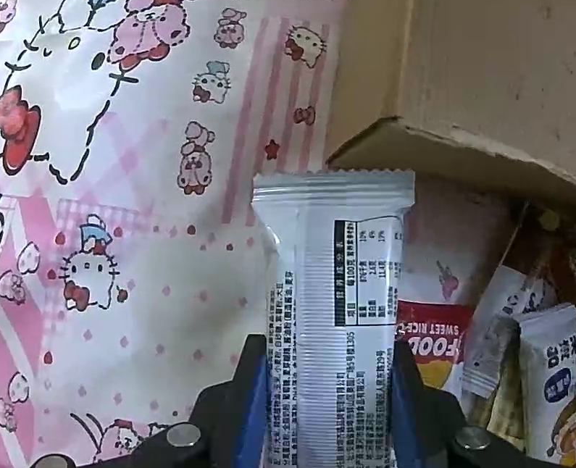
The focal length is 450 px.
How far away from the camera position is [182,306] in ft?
0.559

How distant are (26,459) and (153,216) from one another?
0.118 metres

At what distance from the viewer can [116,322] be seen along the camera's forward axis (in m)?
0.167

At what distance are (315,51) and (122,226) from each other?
0.116 m

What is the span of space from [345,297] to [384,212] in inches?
0.94

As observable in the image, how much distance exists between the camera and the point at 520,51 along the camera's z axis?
190 millimetres

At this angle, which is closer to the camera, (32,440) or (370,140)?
(370,140)

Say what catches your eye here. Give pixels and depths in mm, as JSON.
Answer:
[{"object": "pink cartoon tablecloth", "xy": [91, 209], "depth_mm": 171}]

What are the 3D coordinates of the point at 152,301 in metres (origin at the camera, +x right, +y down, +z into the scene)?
(-0.054, 0.026, 0.170)

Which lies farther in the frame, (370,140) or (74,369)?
(74,369)

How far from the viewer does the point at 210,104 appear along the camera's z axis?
0.183 metres

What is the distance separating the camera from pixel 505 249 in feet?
0.615

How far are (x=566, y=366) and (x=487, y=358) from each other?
0.036m

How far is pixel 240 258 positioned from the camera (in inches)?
6.91

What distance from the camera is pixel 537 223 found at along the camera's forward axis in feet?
0.583

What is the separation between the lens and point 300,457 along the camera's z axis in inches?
4.13

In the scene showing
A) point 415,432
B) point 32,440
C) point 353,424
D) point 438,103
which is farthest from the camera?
point 438,103

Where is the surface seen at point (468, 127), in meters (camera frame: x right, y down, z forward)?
(0.081, -0.049, 0.187)
